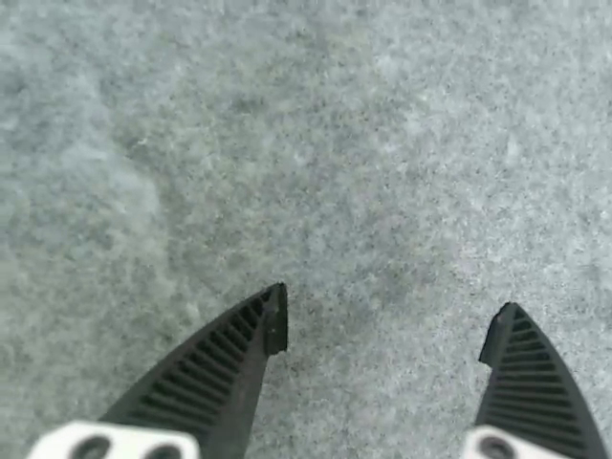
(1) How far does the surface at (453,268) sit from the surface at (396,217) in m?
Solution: Around 0.03 meters
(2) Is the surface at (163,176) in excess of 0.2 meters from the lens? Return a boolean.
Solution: False
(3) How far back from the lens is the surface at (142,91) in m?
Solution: Around 0.13 meters
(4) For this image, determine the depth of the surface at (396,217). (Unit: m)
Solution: Around 0.15 meters
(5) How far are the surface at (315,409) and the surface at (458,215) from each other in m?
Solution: Around 0.09 meters
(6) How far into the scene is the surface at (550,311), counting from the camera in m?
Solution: Around 0.17 meters
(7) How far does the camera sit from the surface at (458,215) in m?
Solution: Around 0.16 meters
